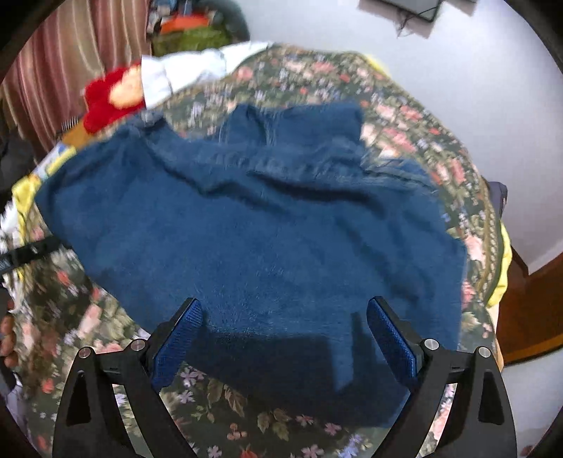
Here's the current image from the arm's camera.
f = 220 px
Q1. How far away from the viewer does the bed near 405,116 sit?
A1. Approximately 41 centimeters.

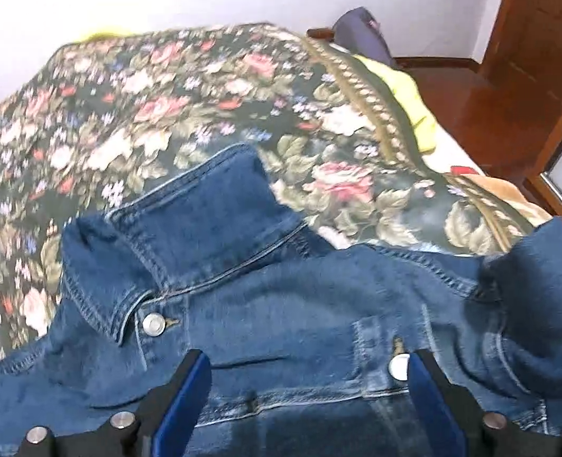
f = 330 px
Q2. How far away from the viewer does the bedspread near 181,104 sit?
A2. Approximately 34 centimeters.

